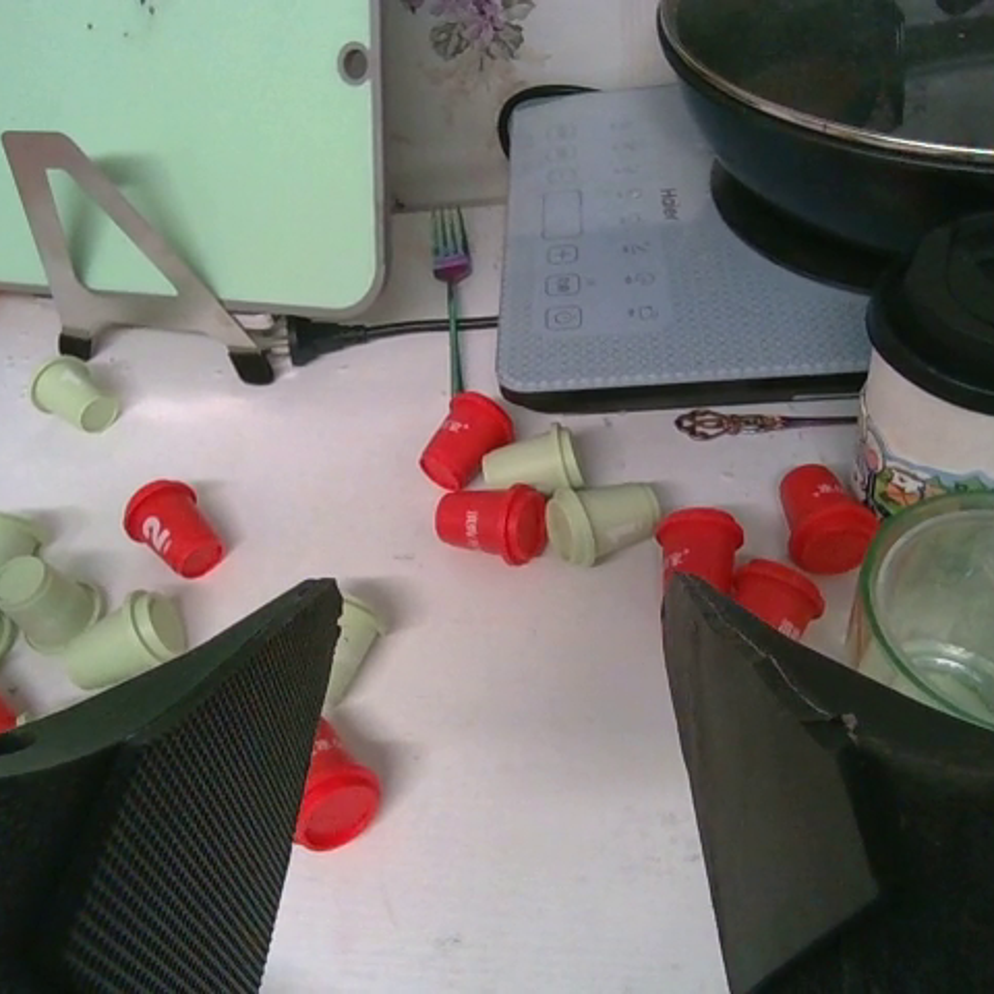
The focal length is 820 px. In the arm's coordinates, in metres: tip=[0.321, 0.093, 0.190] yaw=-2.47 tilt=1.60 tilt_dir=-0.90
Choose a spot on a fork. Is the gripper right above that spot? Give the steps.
Fork: at (450, 257)
Spot straight below the gripper: (566, 887)
Gap right in the picture ≈ -0.052 m
Gap up in the picture ≈ 0.366 m
Picture right, in the arm's axes = (cos(yaw), sin(yaw)) = (cos(-2.47), sin(-2.47)) = (-0.783, -0.622)
Picture up, in the arm's axes = (-sin(yaw), cos(yaw)) = (0.622, -0.783)
Move = gap right × picture right + gap up × picture up = -0.052 × (-0.783, -0.622) + 0.366 × (0.622, -0.783) = (0.268, -0.254) m
Target = tip + move = (0.321, 0.093) + (0.268, -0.254) = (0.589, -0.161) m
Length of the move = √(0.268² + (-0.254)²) = 0.369 m
Lined up (within 0.02 m)? 0.369 ≥ 0.02, so no
